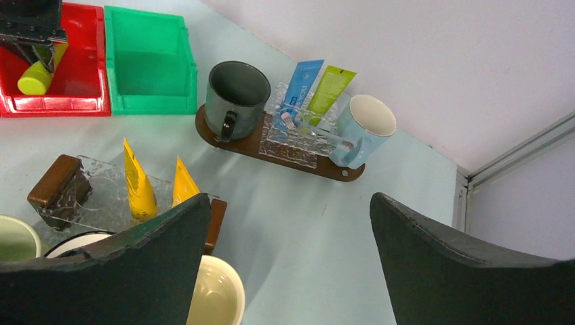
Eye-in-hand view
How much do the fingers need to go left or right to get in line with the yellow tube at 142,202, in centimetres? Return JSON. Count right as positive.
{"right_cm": -14.9}
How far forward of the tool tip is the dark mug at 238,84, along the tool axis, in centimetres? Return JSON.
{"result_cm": 30.7}
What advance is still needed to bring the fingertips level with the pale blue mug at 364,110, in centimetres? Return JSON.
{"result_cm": 27.7}
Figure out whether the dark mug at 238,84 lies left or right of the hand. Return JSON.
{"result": "left"}
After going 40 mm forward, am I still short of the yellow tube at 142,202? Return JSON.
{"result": true}
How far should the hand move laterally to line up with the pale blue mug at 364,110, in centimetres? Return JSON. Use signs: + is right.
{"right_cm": 11.8}
